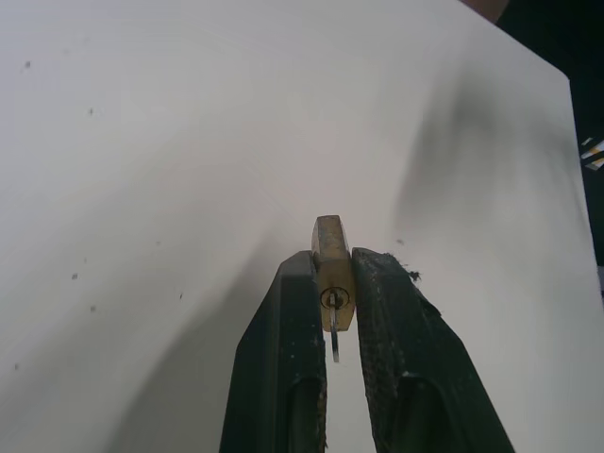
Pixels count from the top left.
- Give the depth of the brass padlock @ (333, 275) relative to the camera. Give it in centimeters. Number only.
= 9.5
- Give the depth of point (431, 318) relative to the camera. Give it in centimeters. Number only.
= 6.9
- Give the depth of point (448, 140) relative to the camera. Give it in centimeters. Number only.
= 26.7
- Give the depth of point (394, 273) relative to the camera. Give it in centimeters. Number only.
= 8.1
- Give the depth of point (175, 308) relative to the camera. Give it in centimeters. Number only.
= 12.7
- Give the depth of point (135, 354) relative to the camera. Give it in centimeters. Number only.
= 11.4
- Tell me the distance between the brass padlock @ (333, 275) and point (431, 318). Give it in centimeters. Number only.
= 3.1
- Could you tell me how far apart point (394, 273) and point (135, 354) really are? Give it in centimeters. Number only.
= 8.4
